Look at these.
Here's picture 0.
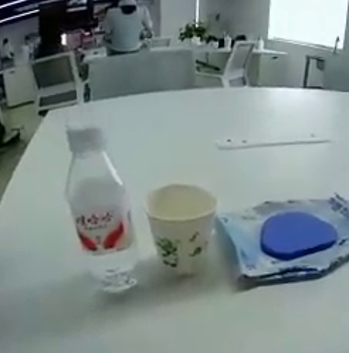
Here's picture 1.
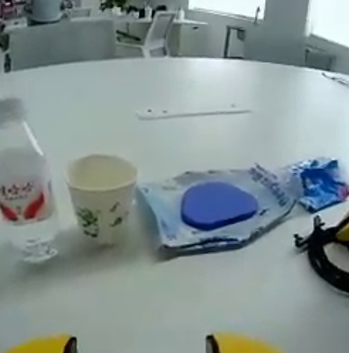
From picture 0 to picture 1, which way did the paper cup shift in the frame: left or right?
Left.

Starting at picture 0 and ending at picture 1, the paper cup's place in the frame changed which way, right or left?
Left.

